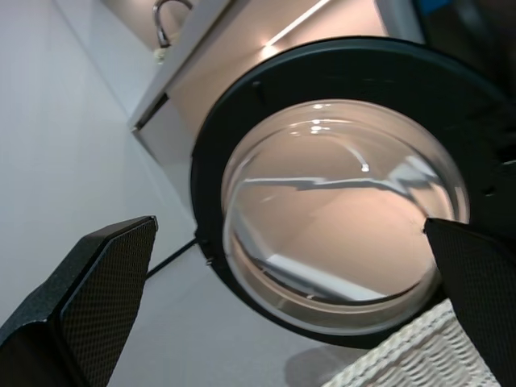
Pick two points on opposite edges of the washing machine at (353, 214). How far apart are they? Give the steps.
Real size: about 34.7 cm
Opposite edges: (353, 36), (353, 346)
Size in pixels = 346 - 36 = 310 px
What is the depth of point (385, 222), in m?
0.333
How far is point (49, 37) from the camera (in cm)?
136.8
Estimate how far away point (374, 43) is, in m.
0.292
